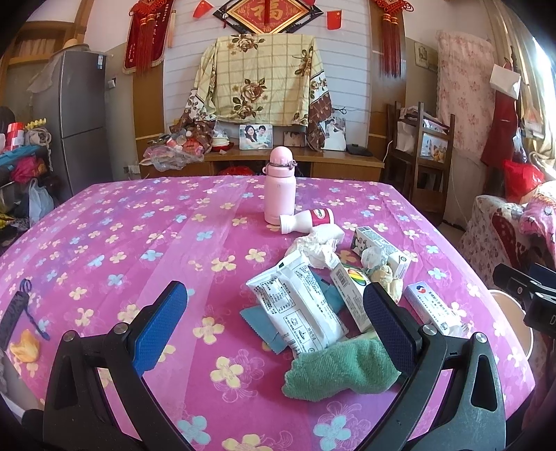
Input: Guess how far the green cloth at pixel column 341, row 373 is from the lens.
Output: 14.9 centimeters
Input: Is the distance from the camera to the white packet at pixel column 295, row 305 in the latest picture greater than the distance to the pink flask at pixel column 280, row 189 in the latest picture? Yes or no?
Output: No
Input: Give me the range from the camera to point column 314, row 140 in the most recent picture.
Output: 147.9 centimeters
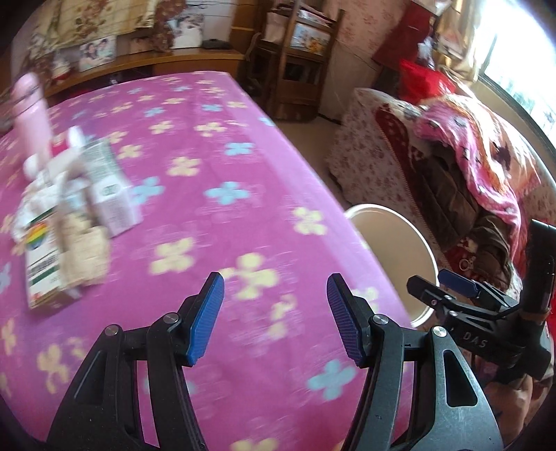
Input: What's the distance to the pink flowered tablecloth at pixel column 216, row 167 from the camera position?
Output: 25.5 centimeters
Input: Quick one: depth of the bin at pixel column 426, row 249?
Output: 39.3 centimeters
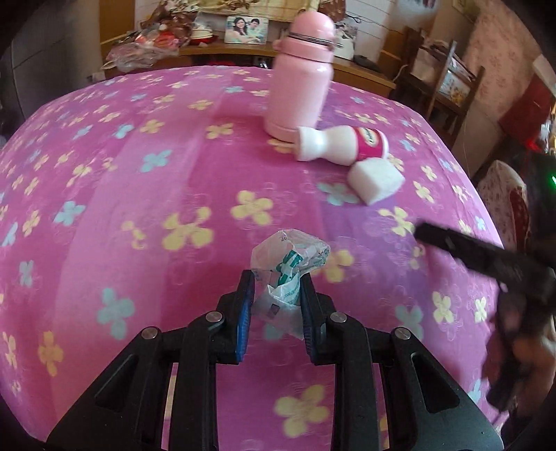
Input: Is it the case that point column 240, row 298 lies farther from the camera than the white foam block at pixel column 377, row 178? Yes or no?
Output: No
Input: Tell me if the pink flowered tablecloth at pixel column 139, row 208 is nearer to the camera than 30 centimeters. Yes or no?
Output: Yes
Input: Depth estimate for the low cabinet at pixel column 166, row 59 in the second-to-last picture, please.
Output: 82.0 centimeters
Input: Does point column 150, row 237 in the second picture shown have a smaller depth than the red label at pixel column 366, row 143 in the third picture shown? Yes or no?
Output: Yes
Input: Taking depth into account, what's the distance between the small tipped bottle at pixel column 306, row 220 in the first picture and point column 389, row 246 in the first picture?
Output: 17.1 centimeters
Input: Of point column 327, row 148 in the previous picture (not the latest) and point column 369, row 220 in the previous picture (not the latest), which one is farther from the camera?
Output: Point column 327, row 148 in the previous picture (not the latest)
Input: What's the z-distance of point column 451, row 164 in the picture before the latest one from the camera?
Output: 45.5 centimeters
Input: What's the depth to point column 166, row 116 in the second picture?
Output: 30.9 centimeters
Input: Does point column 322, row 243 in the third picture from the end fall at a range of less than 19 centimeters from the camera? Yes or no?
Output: No
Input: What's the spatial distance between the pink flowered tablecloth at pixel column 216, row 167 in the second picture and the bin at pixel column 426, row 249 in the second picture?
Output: 45.5 centimeters
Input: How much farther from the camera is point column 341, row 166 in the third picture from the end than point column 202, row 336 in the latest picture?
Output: 136.1 centimeters
